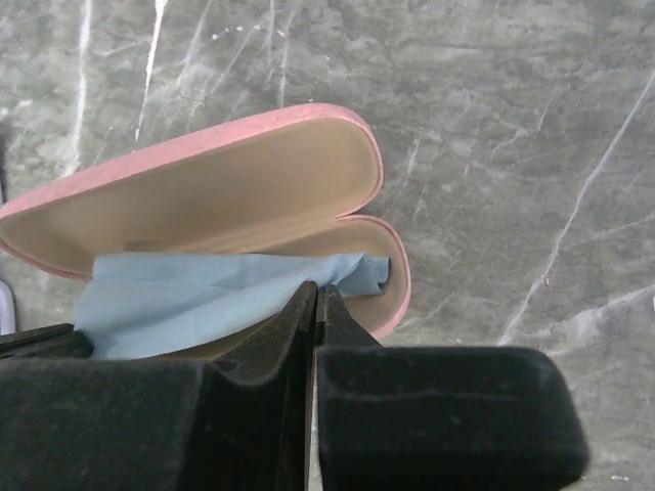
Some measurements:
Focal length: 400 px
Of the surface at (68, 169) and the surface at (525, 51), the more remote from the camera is the surface at (68, 169).
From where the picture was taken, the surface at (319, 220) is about 0.182 meters away.
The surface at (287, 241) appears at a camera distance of 0.184 meters.
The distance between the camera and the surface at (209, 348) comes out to 0.165 meters.
